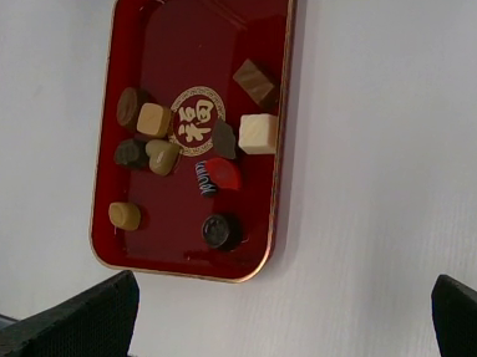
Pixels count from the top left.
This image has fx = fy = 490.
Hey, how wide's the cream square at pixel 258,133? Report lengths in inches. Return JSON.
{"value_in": 1.0}

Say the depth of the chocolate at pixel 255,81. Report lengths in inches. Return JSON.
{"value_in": 13.5}

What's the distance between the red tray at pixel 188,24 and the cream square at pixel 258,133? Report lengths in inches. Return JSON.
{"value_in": 5.1}

